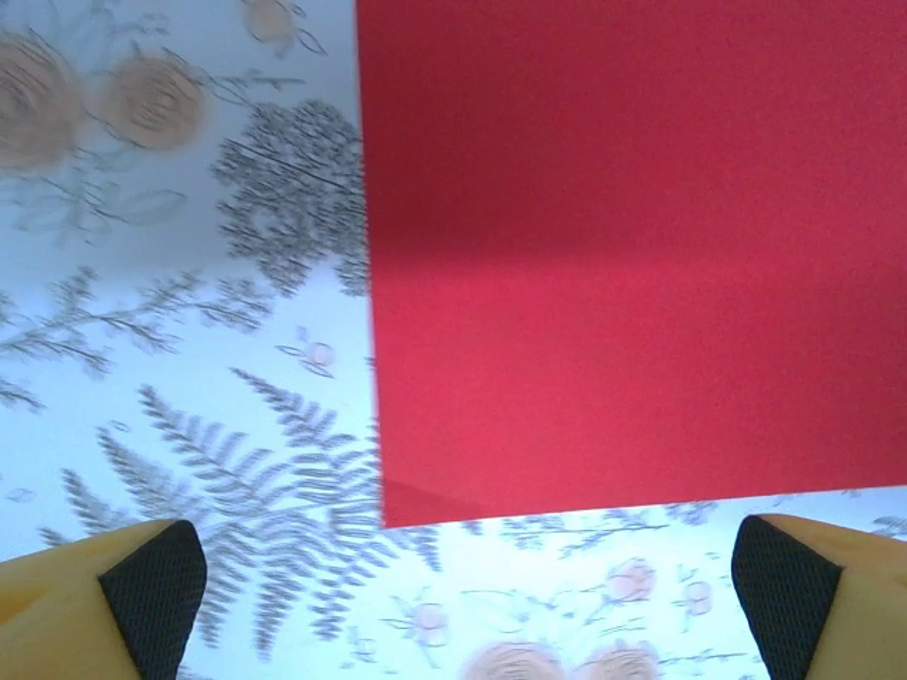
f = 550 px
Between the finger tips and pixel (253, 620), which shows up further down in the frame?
pixel (253, 620)
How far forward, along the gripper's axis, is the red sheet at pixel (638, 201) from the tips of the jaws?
11.4 cm
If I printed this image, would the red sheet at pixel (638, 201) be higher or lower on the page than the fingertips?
higher
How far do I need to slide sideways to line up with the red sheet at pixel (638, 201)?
right 5.7 cm
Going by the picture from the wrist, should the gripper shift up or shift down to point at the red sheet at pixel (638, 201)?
up
